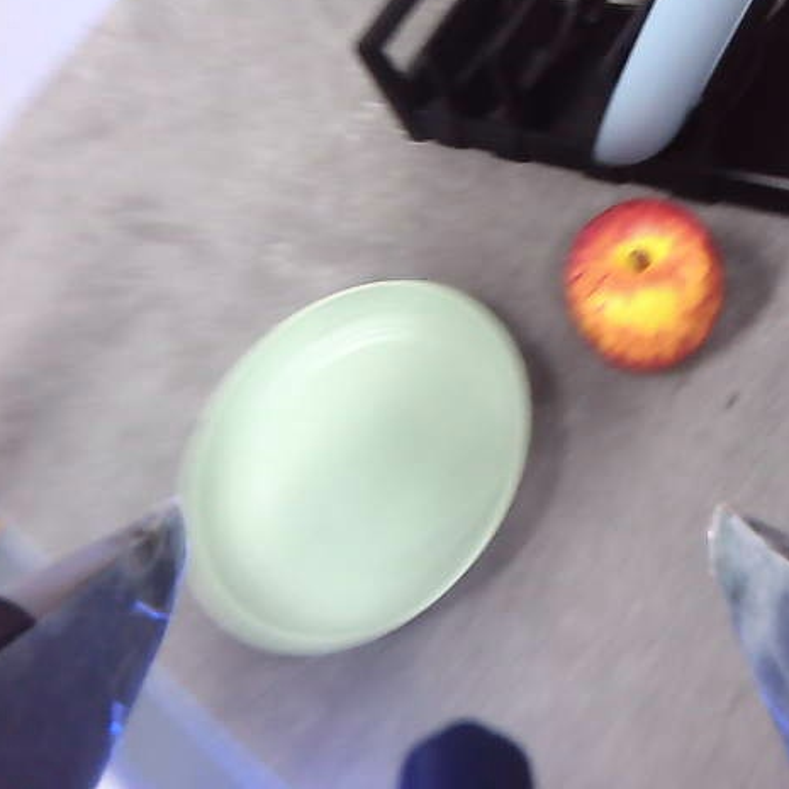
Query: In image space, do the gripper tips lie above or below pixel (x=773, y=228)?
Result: below
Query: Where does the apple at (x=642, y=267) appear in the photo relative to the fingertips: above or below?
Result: above
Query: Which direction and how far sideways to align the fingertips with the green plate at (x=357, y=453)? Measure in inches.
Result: 2.1 to the left
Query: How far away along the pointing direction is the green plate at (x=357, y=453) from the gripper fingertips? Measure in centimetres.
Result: 26.3
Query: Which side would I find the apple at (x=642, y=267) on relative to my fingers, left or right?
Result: right
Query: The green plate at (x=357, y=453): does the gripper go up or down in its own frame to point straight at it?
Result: down
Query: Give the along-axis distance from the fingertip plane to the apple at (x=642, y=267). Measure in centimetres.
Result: 21.5
